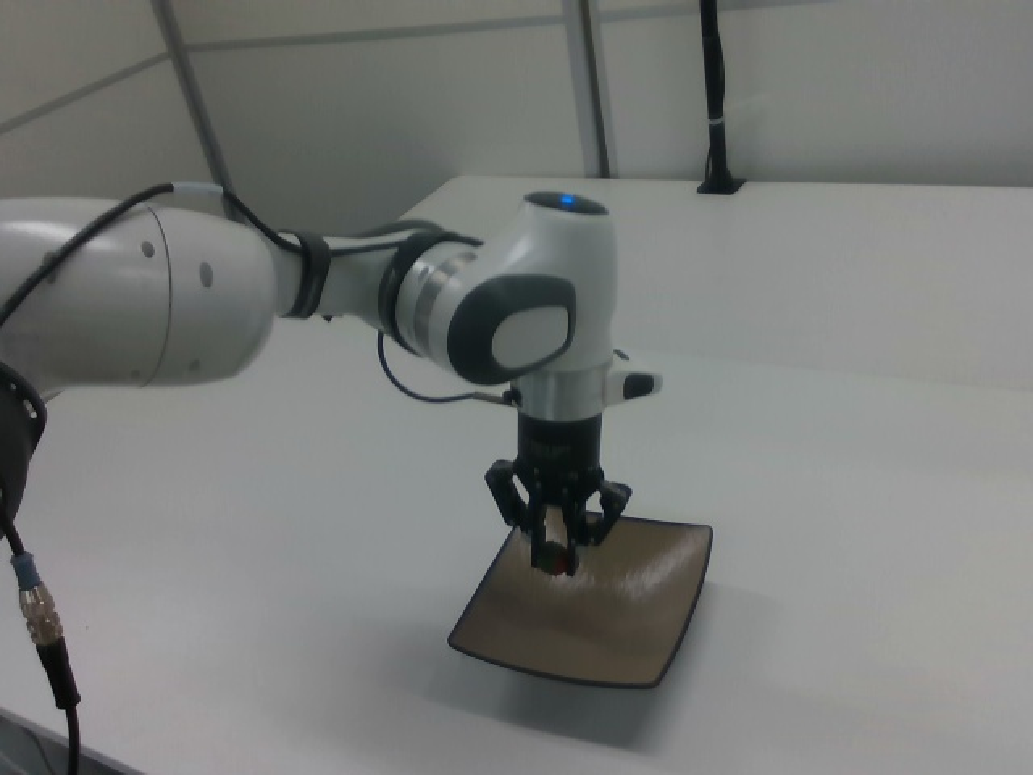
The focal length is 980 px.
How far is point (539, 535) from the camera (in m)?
0.920
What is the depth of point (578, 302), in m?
0.762
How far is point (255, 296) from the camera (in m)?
0.583
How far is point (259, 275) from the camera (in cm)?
58.8
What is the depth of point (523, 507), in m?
0.926
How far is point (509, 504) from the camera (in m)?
0.905
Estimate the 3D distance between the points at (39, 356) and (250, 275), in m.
0.124
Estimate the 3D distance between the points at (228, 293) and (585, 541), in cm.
44.8
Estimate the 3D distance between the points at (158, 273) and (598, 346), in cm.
36.7
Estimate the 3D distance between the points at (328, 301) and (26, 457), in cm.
30.1
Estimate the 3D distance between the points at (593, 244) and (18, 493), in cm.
43.5
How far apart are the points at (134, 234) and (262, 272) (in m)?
0.078
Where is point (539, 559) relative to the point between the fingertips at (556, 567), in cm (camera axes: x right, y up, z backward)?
-1.5, 0.8, 0.2
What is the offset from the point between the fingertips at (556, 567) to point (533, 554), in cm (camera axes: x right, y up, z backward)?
-2.2, 1.4, 1.1
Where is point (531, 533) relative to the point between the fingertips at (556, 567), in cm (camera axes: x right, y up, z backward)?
-2.3, 3.6, 2.3
